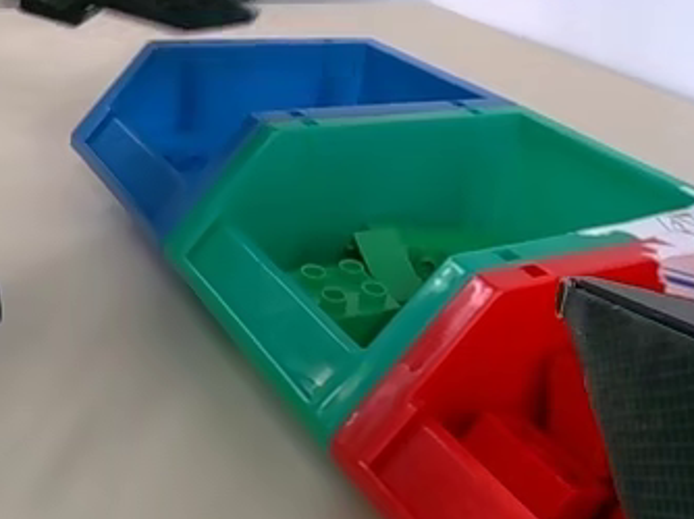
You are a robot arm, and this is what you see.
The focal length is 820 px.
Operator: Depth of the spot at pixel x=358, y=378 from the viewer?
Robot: 0.237 metres
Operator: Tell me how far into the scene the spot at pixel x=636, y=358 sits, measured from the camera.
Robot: 0.091 metres
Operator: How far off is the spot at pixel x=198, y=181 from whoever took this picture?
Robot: 0.315 metres
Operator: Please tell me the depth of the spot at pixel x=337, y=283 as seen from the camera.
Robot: 0.294 metres
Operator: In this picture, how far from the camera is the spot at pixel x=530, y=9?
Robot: 0.896 metres
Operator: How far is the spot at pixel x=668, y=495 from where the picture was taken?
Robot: 0.085 metres
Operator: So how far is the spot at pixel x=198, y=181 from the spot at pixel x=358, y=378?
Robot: 0.118 metres
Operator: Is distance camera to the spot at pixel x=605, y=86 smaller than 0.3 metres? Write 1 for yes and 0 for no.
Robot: 0
